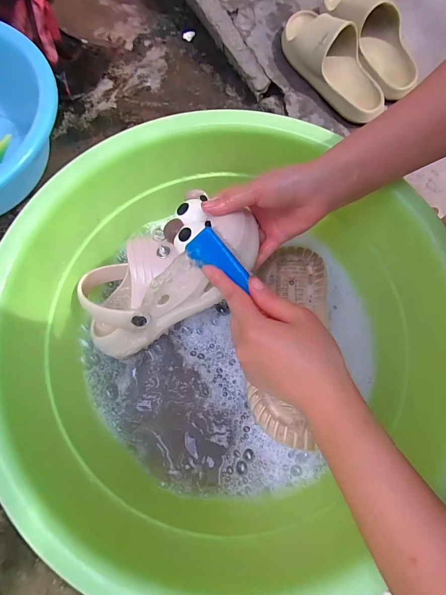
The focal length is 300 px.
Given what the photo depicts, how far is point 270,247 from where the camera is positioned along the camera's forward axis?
1.136 ft

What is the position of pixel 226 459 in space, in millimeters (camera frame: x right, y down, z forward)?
(4, 191, 358)

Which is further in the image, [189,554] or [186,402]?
[186,402]

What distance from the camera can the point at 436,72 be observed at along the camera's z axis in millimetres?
255

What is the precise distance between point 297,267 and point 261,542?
29.0cm

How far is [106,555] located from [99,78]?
0.758 metres

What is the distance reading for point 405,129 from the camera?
0.260 m

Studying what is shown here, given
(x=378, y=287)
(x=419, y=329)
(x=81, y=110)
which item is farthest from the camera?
(x=81, y=110)

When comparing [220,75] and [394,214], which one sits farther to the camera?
[220,75]

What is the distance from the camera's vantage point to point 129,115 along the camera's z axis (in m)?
0.581

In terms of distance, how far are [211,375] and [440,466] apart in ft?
0.786

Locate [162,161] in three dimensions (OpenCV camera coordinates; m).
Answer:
(-0.070, -0.157, 0.351)

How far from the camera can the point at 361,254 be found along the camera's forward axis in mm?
376

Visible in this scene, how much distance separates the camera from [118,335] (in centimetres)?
35.5

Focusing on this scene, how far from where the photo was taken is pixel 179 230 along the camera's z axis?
318mm

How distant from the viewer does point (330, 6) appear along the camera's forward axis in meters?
0.600

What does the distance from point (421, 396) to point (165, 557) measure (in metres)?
0.273

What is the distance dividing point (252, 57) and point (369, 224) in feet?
1.499

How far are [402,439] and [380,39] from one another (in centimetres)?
69.4

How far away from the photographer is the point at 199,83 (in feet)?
1.996

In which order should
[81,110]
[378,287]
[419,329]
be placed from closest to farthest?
[419,329] < [378,287] < [81,110]

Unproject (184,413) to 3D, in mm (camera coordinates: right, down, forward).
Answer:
(-47, 142, 373)

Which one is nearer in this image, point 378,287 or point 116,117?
point 378,287
